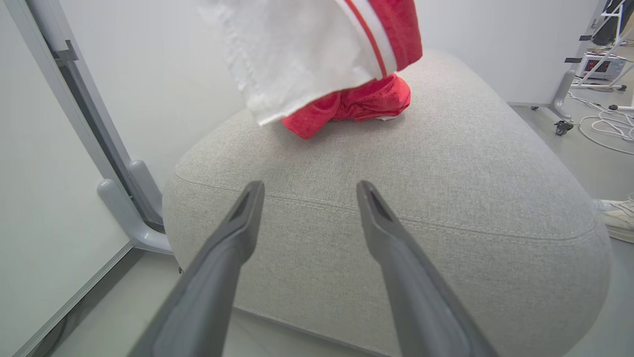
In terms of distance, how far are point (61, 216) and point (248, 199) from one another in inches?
22.10

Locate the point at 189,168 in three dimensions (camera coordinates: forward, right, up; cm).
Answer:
(33.2, -17.6, 0.3)

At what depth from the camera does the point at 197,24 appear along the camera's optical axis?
67.4 cm

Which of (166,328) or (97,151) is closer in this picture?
(166,328)

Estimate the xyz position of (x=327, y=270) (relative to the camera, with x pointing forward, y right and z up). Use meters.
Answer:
(0.264, 0.012, -0.110)

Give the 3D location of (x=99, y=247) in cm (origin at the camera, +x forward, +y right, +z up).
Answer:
(49.4, -46.6, -16.5)

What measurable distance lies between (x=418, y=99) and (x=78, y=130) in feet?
2.058

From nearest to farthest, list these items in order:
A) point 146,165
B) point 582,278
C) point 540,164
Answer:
point 582,278 < point 540,164 < point 146,165

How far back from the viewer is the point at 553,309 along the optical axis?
0.204m

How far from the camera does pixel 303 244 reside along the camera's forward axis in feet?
0.859

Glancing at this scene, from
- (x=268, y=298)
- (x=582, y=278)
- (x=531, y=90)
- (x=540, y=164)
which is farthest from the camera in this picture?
(x=531, y=90)

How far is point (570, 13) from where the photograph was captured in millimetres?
909

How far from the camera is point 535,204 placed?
0.725 feet

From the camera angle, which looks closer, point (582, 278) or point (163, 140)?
point (582, 278)

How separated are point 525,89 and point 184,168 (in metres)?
1.476

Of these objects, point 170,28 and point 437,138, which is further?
point 170,28

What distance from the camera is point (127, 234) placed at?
0.556 meters

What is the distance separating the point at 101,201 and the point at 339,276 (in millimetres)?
536

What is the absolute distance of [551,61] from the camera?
102.4 centimetres

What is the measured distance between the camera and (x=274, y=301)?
330 millimetres

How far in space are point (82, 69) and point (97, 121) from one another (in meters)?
0.098

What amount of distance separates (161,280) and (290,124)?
1.746ft

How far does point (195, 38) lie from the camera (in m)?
0.685
